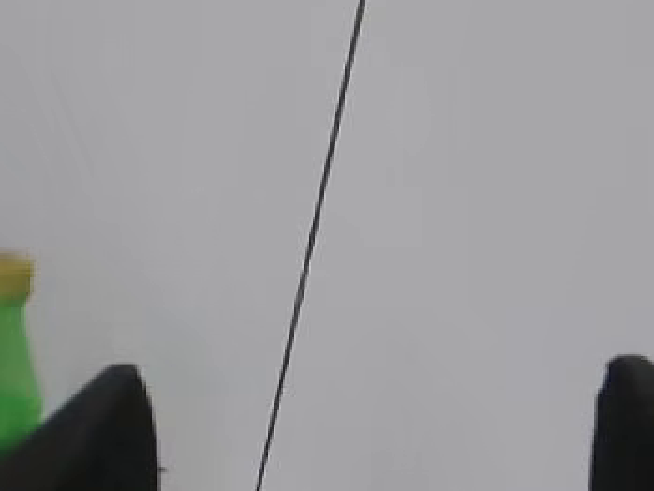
1. Estimate the distance between the camera and point x=551, y=308. In cm, please. Tell me briefly.
Roughly 56.5 centimetres from the viewpoint.
2. Looking at this photo, is point x=636, y=486 or point x=366, y=248 farther from where the picture was taken? Tell me briefly.
My answer is point x=366, y=248.
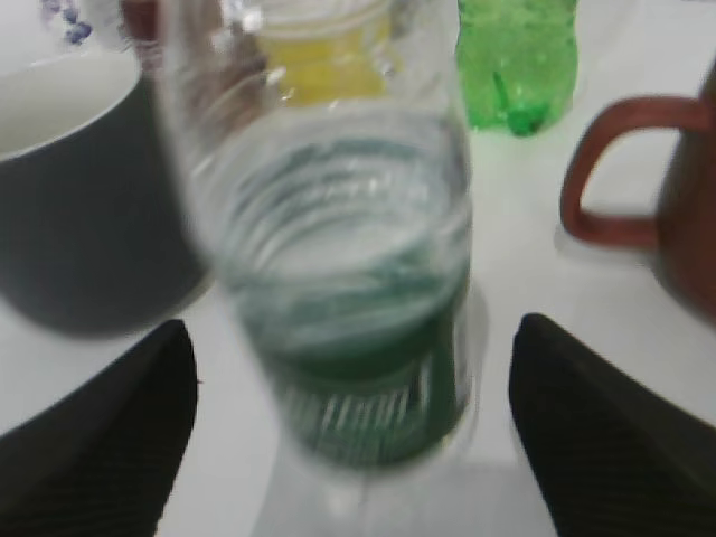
3. Estimate the distance between the camera and point x=121, y=150. In cm, please. Tell me briefly.
Roughly 18.5 centimetres from the viewpoint.
4. Looking at this photo, is point x=190, y=272 or point x=610, y=234 farther from where the picture was taken? Tell me briefly.
My answer is point x=190, y=272.
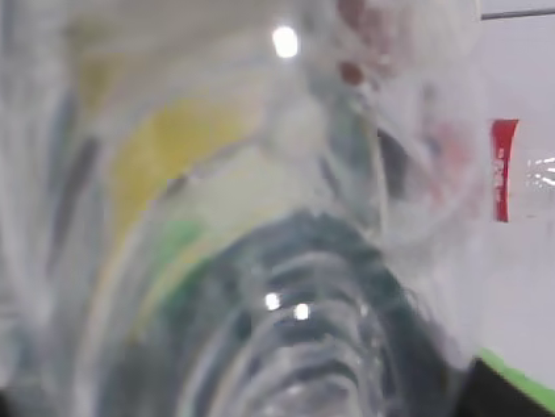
5. Estimate the distance between the camera and point x=65, y=367. In cm, please. Tell me briefly.
Roughly 9.2 centimetres from the viewpoint.
6. Looking at this photo, is point x=426, y=361 or point x=501, y=315 farther from where the picture was taken? Tell me briefly.
My answer is point x=501, y=315.
